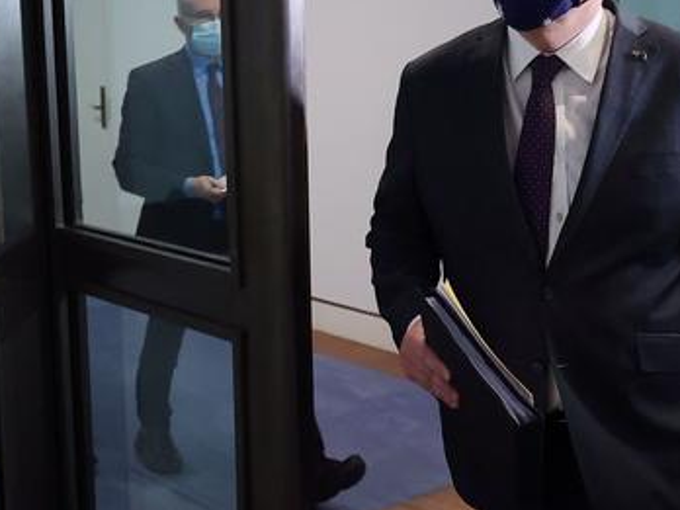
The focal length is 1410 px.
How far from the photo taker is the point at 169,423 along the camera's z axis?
237 cm

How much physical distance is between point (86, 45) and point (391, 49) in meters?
2.89

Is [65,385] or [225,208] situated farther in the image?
[65,385]

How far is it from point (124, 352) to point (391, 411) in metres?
2.14

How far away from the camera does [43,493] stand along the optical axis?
2.56m

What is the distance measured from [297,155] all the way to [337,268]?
3592 mm

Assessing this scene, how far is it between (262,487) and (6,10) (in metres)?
0.93

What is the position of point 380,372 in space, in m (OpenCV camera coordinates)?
(0.14, 0.41, 4.95)

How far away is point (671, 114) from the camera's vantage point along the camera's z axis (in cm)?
170

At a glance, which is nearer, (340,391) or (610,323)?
(610,323)

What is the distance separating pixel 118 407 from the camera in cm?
248

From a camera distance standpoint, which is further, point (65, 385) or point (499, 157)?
point (65, 385)

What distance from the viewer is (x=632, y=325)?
5.63 ft

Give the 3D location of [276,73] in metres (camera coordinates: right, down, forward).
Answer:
(-0.08, -0.24, 1.86)

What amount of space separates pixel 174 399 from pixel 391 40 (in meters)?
3.04

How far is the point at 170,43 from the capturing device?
218cm

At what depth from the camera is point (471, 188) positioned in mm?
1815

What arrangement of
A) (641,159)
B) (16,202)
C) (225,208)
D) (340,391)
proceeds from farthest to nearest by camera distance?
1. (340,391)
2. (16,202)
3. (225,208)
4. (641,159)

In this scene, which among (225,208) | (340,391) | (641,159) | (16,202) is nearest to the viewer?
(641,159)

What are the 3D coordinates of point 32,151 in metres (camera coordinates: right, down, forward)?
(-0.53, -0.18, 2.46)

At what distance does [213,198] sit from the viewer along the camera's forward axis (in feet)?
6.90

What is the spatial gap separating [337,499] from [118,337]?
1.42m

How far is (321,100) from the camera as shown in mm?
5554
